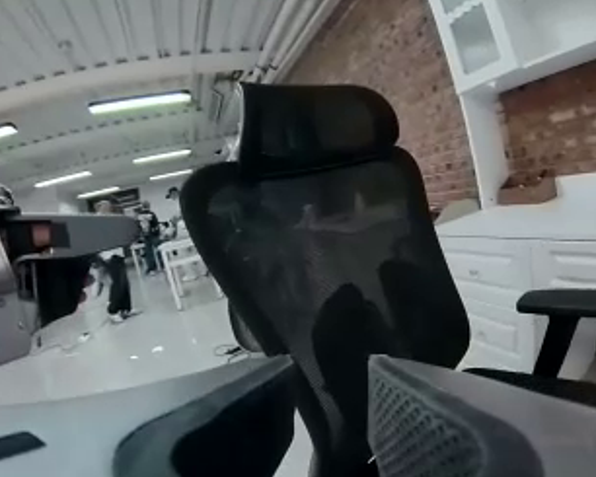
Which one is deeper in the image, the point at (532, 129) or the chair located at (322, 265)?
That's the point at (532, 129).
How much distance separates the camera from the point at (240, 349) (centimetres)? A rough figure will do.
About 210 centimetres from the camera.
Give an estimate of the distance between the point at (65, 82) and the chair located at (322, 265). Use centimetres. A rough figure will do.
approx 384 centimetres
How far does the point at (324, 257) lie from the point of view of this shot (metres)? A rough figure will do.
Looks like 0.48 metres.
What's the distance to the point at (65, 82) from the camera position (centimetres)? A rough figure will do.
About 260 centimetres.
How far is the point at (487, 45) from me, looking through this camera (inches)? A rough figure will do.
The camera is 33 inches from the point at (487, 45).
